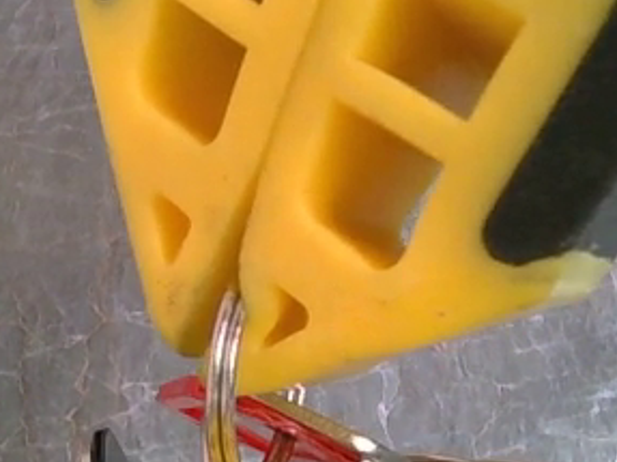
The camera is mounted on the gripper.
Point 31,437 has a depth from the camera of 9 in.
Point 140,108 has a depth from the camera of 3 in.
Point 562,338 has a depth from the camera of 11 in.
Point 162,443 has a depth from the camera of 9 in.
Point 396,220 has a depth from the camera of 3 in.
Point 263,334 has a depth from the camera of 3 in.
